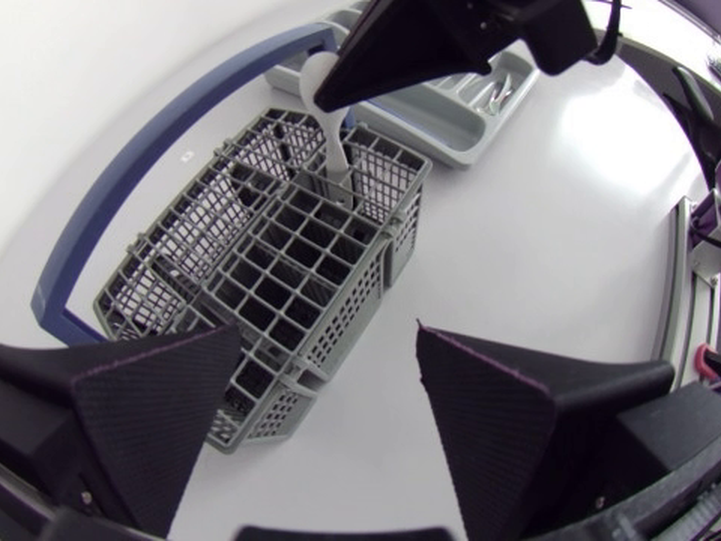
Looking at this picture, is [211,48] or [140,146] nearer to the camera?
[140,146]

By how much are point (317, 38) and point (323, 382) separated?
249 mm

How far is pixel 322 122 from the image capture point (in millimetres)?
166

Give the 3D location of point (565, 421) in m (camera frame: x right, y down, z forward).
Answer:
(0.031, 0.023, 0.041)

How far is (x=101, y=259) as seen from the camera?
0.34 m

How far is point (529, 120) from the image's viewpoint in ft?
1.30

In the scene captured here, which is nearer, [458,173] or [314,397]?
[314,397]

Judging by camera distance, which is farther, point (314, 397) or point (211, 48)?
point (211, 48)

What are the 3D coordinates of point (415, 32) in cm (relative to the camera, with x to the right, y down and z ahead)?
(2.2, -9.0, 10.6)

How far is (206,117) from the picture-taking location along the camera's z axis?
44.1 cm

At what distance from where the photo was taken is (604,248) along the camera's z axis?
0.31m

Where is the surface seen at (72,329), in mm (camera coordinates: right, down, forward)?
(-118, 28, 102)

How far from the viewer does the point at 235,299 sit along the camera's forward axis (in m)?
0.19

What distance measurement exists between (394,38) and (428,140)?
237 millimetres

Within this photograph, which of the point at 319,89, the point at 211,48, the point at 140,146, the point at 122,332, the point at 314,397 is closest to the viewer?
the point at 140,146

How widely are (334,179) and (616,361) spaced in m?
0.31

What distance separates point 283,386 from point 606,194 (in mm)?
415

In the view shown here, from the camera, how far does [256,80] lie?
0.47 m

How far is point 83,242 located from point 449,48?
159mm

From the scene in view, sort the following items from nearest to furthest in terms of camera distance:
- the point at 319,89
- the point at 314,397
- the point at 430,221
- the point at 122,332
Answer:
1. the point at 319,89
2. the point at 122,332
3. the point at 314,397
4. the point at 430,221

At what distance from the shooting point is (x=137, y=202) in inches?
14.97

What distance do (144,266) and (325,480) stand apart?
21.3 centimetres

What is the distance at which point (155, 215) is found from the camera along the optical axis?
1.202 feet
